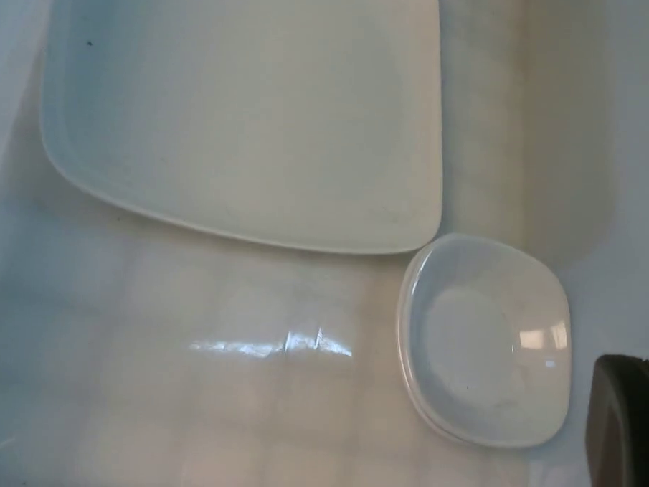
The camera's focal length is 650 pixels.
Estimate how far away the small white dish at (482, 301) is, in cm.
38.9
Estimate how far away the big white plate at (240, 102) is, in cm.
40.1
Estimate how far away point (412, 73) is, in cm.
46.3
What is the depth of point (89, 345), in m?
0.316
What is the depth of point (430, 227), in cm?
41.4
